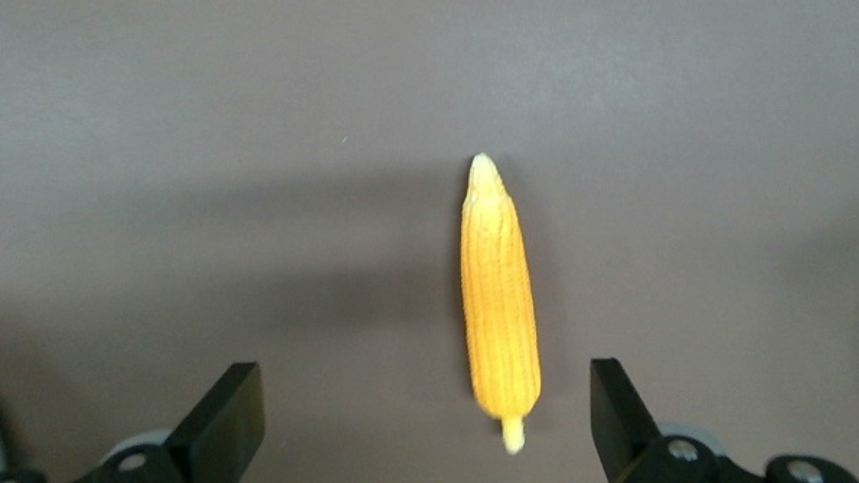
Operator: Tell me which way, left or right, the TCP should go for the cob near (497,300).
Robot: Right
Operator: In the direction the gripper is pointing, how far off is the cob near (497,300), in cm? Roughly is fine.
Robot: Approx. 20 cm
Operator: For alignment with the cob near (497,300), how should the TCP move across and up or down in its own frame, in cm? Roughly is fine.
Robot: Right by 3 cm / down by 5 cm
